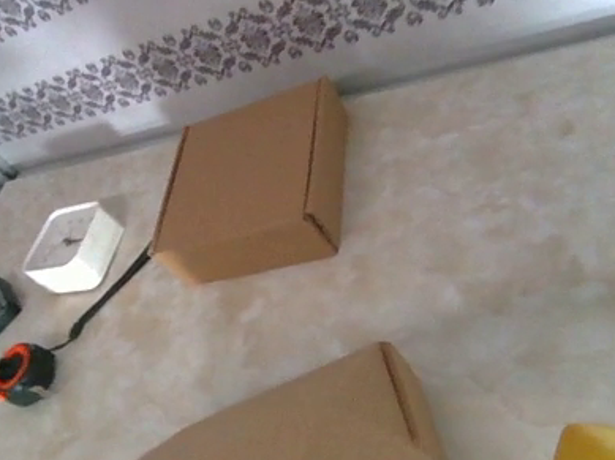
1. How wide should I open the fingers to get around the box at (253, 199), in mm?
162 mm
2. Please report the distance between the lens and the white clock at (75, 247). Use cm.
63.1 cm
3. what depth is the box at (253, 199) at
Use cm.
49.2 cm
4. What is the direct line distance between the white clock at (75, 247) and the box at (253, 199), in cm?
23.1 cm
